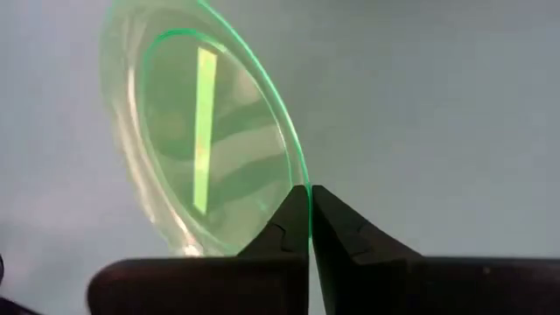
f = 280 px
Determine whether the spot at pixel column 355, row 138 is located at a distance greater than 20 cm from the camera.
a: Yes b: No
b

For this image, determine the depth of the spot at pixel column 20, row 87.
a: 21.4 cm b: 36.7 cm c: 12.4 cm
a

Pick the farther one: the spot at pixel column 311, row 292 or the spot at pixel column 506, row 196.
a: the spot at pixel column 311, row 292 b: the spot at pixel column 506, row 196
a

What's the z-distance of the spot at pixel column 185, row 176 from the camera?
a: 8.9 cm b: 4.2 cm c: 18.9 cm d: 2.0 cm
c

